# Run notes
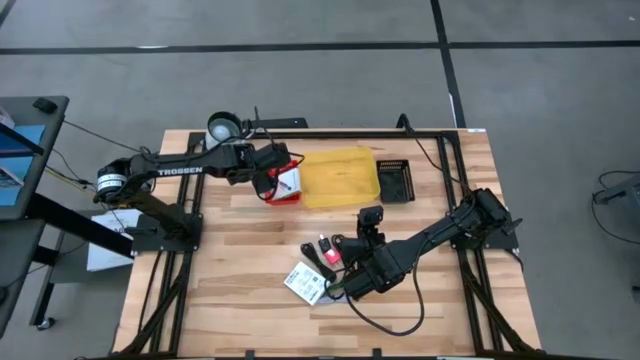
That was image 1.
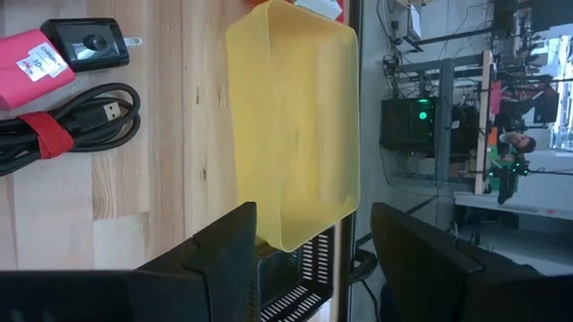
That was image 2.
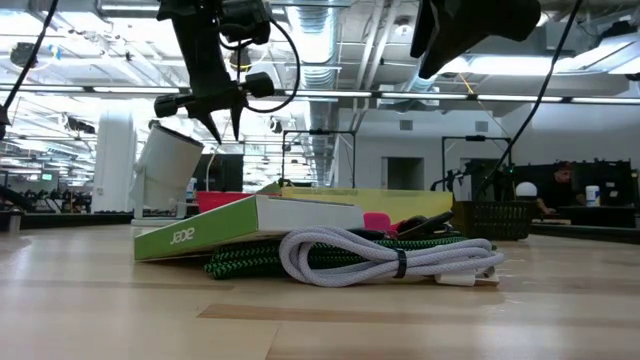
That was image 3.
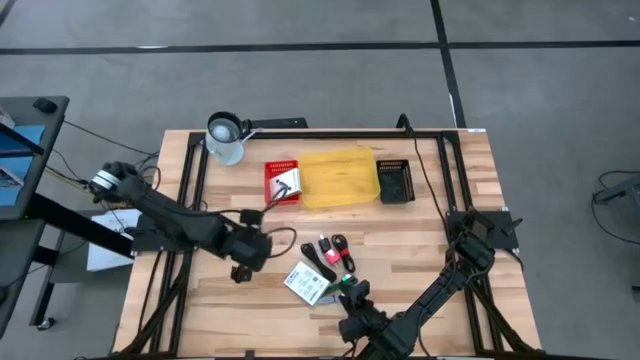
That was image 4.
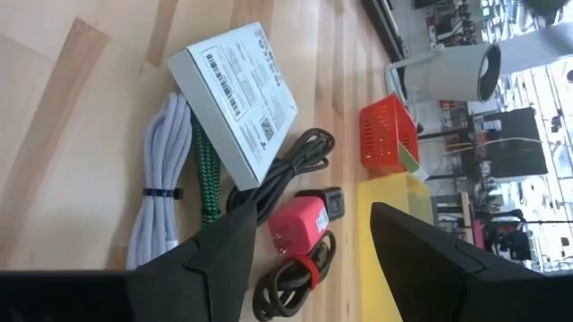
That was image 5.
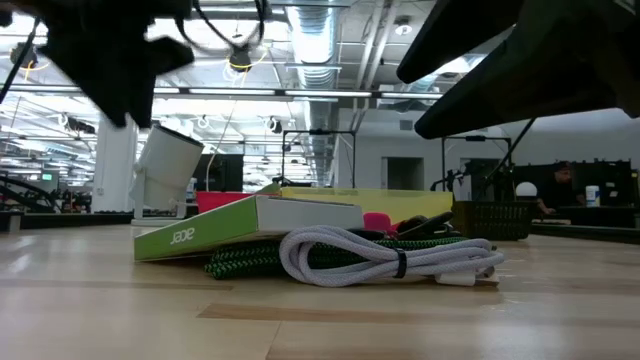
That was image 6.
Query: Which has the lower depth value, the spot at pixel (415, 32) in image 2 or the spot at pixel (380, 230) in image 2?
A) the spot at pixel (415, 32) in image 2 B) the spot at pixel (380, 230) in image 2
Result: B)
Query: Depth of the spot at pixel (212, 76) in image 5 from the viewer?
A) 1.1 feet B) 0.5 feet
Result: B)
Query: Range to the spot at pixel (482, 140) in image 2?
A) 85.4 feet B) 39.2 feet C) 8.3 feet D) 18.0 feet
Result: C)
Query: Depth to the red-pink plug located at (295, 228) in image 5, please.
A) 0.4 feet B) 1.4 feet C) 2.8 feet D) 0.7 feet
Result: D)
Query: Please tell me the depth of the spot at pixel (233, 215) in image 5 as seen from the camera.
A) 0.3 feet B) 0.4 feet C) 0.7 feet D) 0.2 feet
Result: A)
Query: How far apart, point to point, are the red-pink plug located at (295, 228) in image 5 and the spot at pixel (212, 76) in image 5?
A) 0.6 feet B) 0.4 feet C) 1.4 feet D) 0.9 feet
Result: B)
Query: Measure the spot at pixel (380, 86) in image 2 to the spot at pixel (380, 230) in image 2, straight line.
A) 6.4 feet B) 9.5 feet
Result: B)
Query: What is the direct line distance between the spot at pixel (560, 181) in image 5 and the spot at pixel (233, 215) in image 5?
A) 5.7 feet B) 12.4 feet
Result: B)
